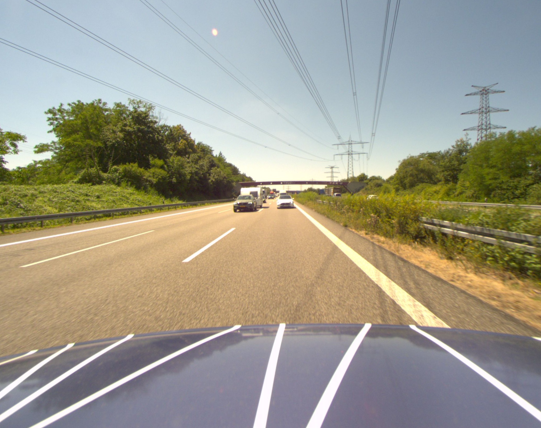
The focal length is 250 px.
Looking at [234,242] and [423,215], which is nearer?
[423,215]

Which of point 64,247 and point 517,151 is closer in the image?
point 64,247

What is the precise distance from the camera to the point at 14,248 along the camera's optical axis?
9589mm

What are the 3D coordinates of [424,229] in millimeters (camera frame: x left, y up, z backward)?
(-4471, -433, -7110)

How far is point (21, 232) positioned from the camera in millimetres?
13546

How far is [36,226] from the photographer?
16.2 meters

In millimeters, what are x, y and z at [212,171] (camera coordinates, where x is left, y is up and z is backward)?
(14478, 10971, -64806)

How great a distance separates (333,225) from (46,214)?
62.8 feet

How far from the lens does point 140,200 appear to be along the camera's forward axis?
3044 centimetres

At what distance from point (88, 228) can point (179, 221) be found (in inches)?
193

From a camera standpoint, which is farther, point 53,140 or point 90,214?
point 53,140

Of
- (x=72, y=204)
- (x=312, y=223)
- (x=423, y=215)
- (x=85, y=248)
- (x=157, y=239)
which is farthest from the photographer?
(x=72, y=204)

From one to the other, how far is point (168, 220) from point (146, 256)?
1155 centimetres

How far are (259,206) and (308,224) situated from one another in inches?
706

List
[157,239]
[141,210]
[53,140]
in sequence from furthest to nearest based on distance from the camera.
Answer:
[53,140] > [141,210] > [157,239]

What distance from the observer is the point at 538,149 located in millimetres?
26392

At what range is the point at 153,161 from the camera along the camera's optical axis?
4026 centimetres

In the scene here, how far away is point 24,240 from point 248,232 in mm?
9661

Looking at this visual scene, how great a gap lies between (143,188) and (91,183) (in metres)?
7.99

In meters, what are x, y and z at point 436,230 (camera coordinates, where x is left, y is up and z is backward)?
(-4.42, -0.44, -6.53)

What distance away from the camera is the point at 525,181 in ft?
86.4

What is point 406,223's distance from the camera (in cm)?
794

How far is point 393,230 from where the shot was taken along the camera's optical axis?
858cm
